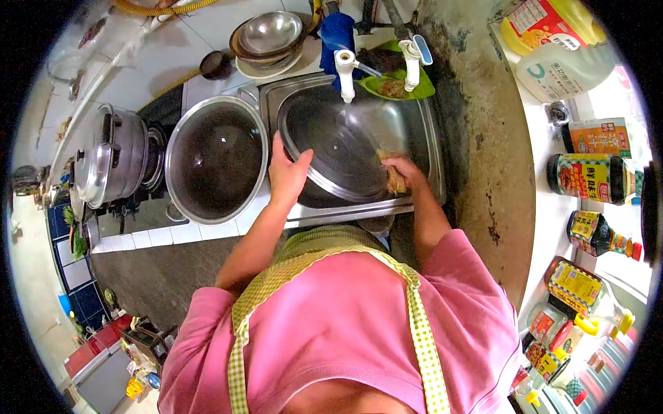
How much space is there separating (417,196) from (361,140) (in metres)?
0.206

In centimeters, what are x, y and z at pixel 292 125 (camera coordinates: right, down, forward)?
(-9.8, -21.1, 46.5)

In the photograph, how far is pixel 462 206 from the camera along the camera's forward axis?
0.483m

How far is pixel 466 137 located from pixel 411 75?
225 mm

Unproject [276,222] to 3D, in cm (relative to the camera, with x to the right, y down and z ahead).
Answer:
(-9.3, 1.2, 33.7)

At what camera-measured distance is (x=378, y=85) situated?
50.1cm

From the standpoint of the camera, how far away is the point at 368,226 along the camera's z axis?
1.039m

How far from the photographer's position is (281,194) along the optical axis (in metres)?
0.340

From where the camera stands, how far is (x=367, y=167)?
49.7 centimetres

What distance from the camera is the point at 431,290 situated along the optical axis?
0.642ft

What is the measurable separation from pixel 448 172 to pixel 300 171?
410 mm

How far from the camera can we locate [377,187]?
49.8 centimetres

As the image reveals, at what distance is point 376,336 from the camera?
0.168m

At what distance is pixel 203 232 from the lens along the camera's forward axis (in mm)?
603

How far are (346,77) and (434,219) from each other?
12.83 inches

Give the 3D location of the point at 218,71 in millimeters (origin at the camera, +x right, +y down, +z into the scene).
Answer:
(-346, -431, 460)
